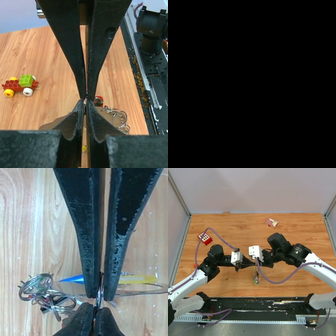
Operator: How far is the blue key at pixel (74, 279) from me, looking through this camera?
Robot: Approximately 37.0 centimeters.
Operator: The blue key at pixel (74, 279) to the yellow key at pixel (139, 278), how far?
Robot: My estimate is 8.2 centimeters.
Operator: How far off is the yellow key at pixel (139, 278) from whoever took this picture?
Robot: Estimated at 37.7 centimeters.
Operator: What distance separates the point at (164, 252) from the camera?
Robot: It's 38.2 centimeters away.
